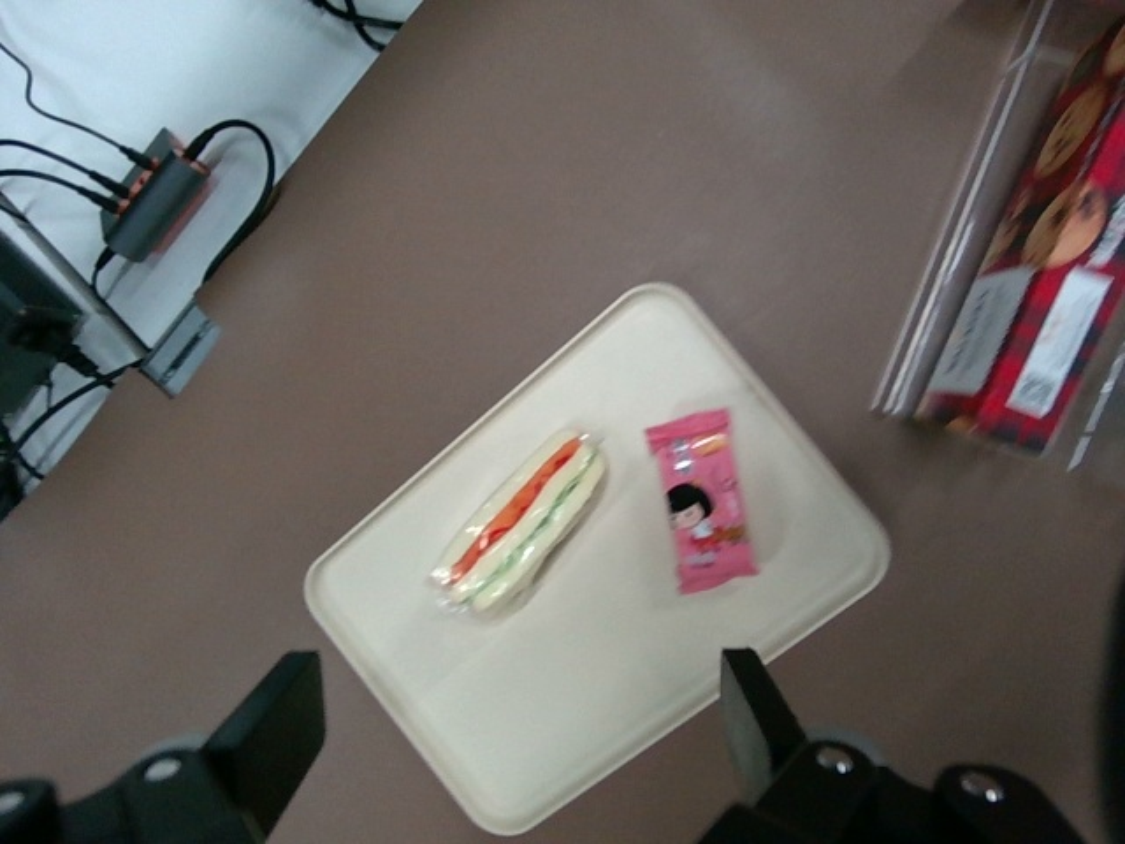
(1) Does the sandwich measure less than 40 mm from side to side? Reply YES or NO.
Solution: NO
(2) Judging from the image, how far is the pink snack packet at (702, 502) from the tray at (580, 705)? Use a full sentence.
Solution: Measured point to point, the pink snack packet and the tray are 191 mm apart.
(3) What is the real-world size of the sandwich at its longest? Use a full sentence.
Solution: The physical length of the sandwich comes to roughly 167 mm.
